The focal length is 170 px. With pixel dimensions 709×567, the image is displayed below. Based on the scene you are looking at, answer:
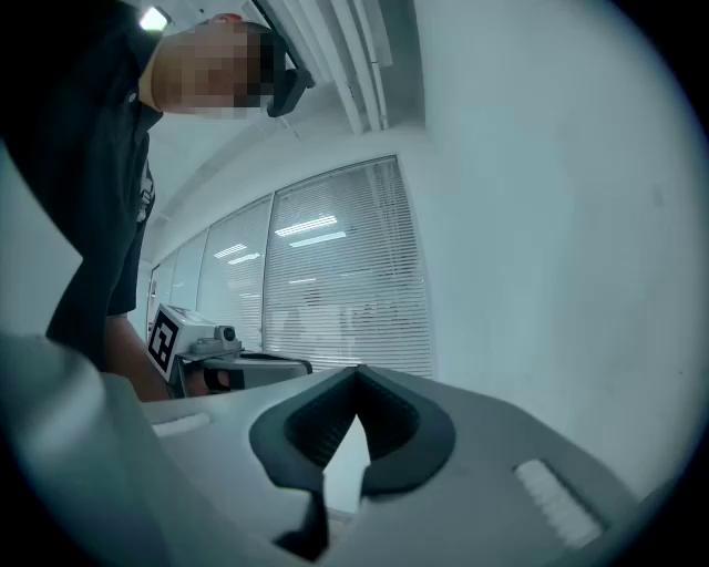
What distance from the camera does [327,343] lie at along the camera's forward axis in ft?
3.176

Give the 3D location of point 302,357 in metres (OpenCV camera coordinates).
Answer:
(-0.334, 0.480, 0.994)

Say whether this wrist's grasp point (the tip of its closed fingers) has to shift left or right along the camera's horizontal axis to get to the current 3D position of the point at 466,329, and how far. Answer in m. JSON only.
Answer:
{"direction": "right", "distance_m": 0.605}

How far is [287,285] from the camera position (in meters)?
1.125

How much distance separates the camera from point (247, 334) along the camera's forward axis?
114.8 centimetres

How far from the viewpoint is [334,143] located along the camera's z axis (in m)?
1.300

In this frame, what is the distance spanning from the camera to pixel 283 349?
104.3cm

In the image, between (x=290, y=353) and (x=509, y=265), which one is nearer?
(x=509, y=265)

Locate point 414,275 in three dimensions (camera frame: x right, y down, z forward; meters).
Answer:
(0.338, -0.041, 0.913)

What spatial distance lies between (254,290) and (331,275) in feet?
2.229

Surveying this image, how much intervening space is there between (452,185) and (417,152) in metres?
0.421

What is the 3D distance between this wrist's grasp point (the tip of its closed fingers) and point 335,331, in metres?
0.904

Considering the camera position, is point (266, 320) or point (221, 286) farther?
point (221, 286)

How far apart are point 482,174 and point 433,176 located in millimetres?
335

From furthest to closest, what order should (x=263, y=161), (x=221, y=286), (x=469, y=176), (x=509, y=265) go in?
(x=263, y=161) → (x=221, y=286) → (x=469, y=176) → (x=509, y=265)

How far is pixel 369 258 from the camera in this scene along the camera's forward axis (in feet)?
3.286

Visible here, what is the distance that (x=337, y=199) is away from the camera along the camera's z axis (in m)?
1.158

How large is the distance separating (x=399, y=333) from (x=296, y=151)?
1937mm

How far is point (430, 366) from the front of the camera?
2.611 ft

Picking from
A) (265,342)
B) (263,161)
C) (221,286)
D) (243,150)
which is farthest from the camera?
(243,150)

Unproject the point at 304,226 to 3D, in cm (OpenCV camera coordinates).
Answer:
(-38.2, -41.9, 118.8)

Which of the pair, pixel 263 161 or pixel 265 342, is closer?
pixel 265 342

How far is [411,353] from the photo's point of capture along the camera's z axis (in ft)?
2.743

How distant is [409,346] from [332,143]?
179.1cm

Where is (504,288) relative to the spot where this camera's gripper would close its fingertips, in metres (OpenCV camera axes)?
(0.723, -0.024, 0.538)

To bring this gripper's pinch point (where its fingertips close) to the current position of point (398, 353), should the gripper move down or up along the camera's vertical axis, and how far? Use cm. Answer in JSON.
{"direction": "down", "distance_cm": 33.6}

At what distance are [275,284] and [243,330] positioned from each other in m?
0.490
